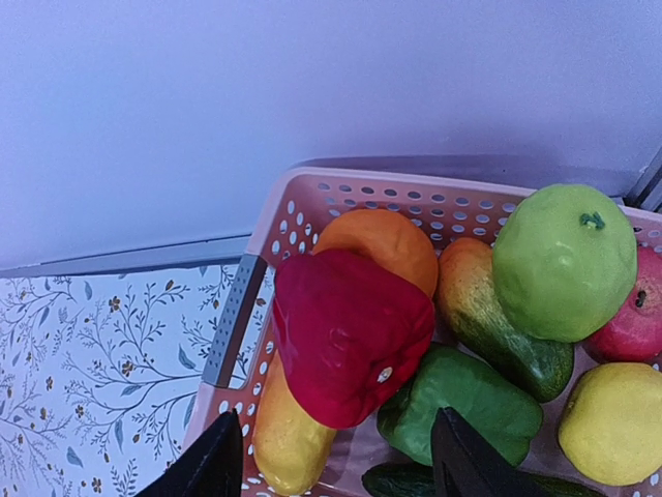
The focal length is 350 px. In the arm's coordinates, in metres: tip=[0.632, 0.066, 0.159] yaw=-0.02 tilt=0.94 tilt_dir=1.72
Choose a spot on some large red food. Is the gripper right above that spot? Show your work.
Large red food: pixel (631, 337)
Spot straight below the gripper: (370, 422)
Error right in the picture ≈ 0.151 m
Error up in the picture ≈ 0.021 m
Picture right, in the arm's axes = (cos(yaw), sin(yaw)) = (cos(-0.02), sin(-0.02)) = (1.000, -0.020)
Picture up, in the arm's axes = (-sin(yaw), cos(yaw)) = (0.020, 1.000)
Move = error right · picture right + error up · picture up = 0.151 · (1.000, -0.020) + 0.021 · (0.020, 1.000) = (0.151, 0.018) m
Goal = tip + move = (0.632, 0.066) + (0.151, 0.018) = (0.783, 0.084) m
Distance to move = √(0.151² + 0.018²) = 0.152 m
Lined up (within 0.02 m)? 0.152 ≥ 0.02, so no
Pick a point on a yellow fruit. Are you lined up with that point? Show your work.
Yellow fruit: pixel (610, 430)
Spot straight below the gripper: (370, 422)
Error right in the picture ≈ 0.127 m
Error up in the picture ≈ -0.025 m
Picture right, in the arm's axes = (cos(yaw), sin(yaw)) = (cos(-0.02), sin(-0.02)) = (1.000, -0.020)
Picture up, in the arm's axes = (-sin(yaw), cos(yaw)) = (0.020, 1.000)
Move = error right · picture right + error up · picture up = 0.127 · (1.000, -0.020) + (-0.025) · (0.020, 1.000) = (0.127, -0.028) m
Goal = tip + move = (0.632, 0.066) + (0.127, -0.028) = (0.759, 0.038) m
Distance to move = √(0.127² + (-0.028)²) = 0.130 m
Lined up (within 0.02 m)? 0.130 ≥ 0.02, so no
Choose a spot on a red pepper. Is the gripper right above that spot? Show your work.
Red pepper: pixel (355, 325)
Spot straight below the gripper: (370, 422)
Error right in the picture ≈ 0.002 m
Error up in the picture ≈ 0.038 m
Picture right, in the arm's axes = (cos(yaw), sin(yaw)) = (cos(-0.02), sin(-0.02)) = (1.000, -0.020)
Picture up, in the arm's axes = (-sin(yaw), cos(yaw)) = (0.020, 1.000)
Move = error right · picture right + error up · picture up = 0.002 · (1.000, -0.020) + 0.038 · (0.020, 1.000) = (0.003, 0.038) m
Goal = tip + move = (0.632, 0.066) + (0.003, 0.038) = (0.635, 0.104) m
Distance to move = √(0.003² + 0.038²) = 0.038 m
Lined up (within 0.02 m)? 0.038 ≥ 0.02, so no
